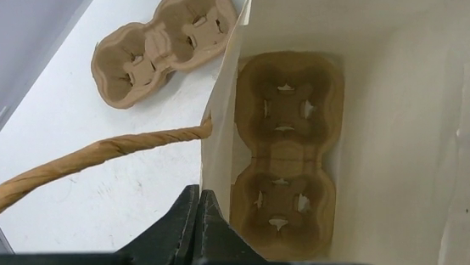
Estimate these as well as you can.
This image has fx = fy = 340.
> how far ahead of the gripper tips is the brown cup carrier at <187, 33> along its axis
About 0.334 m
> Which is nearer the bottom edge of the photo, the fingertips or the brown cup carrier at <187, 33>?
The fingertips
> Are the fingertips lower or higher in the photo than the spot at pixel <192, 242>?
Higher
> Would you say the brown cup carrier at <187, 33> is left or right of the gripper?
Left
